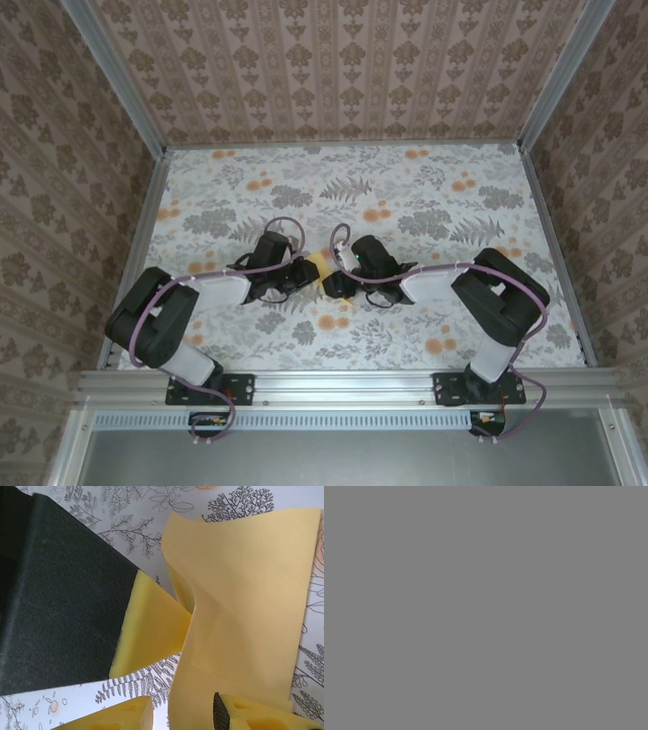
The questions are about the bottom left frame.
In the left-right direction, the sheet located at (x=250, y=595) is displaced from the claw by 3.7 cm to the right.
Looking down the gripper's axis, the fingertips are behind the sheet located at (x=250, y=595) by 4.9 cm.
